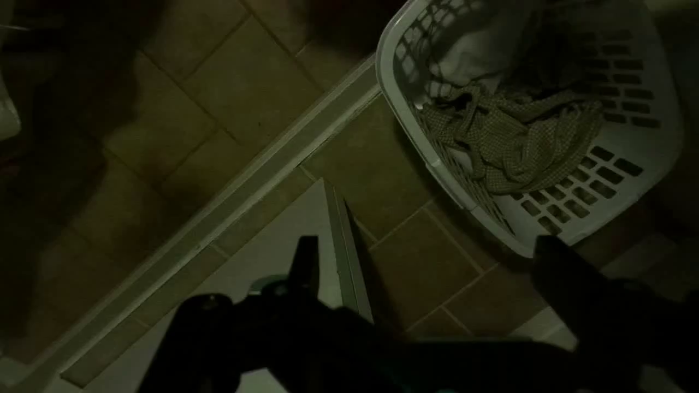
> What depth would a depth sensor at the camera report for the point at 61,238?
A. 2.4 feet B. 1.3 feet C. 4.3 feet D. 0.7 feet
C. 4.3 feet
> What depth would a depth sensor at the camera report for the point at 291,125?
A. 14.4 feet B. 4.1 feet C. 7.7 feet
B. 4.1 feet
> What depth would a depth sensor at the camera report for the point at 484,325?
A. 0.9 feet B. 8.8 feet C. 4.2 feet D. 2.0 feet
C. 4.2 feet
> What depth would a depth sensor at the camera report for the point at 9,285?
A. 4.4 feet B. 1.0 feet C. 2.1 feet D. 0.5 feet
A. 4.4 feet
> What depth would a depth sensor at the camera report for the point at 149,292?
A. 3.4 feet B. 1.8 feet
A. 3.4 feet
